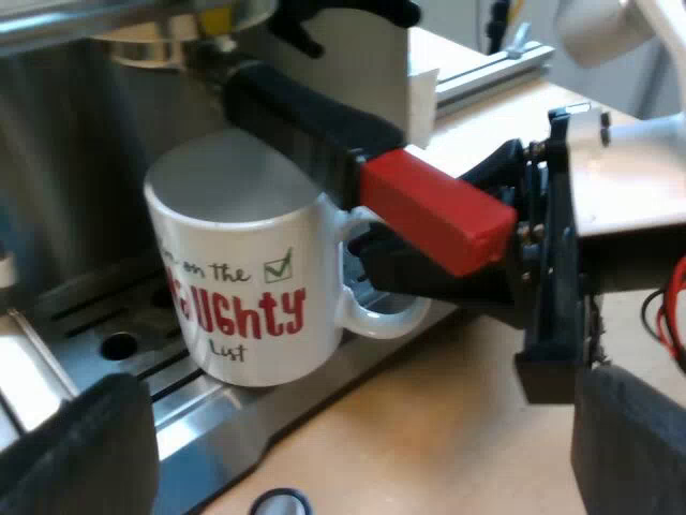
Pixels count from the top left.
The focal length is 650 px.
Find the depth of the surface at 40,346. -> 32.4cm.
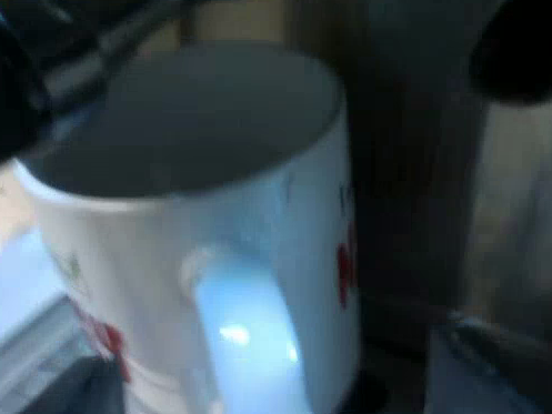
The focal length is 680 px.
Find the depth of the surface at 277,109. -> 17.0cm.
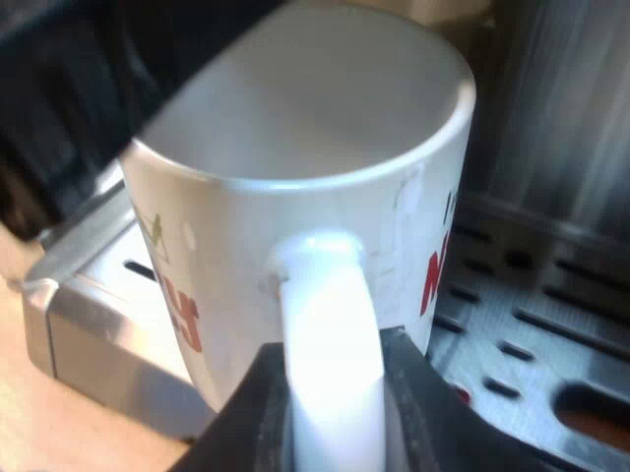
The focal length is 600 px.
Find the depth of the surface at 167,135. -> 15.9cm.
